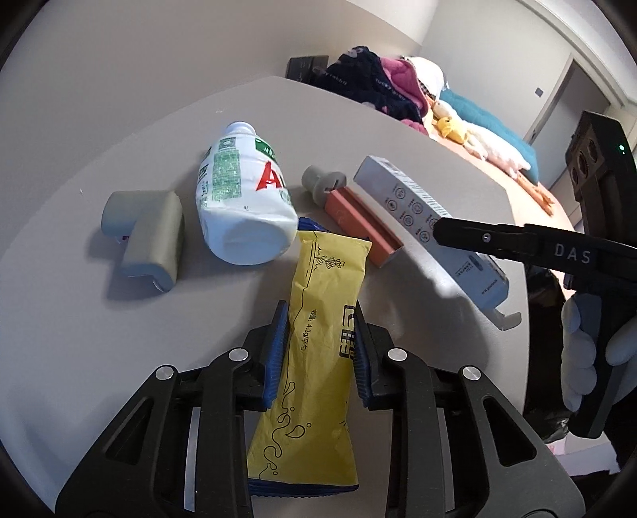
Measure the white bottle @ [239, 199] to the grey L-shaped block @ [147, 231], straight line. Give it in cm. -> roughly 5.7cm
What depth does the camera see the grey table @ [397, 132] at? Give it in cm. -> Approximately 33.5cm.
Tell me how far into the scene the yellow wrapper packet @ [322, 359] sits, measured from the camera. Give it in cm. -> Approximately 9.3cm.
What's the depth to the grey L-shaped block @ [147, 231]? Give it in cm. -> Roughly 11.3cm from the viewpoint.
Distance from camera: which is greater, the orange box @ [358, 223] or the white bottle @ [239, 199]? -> It's the orange box.
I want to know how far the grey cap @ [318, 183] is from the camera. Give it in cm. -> Around 17.8cm.
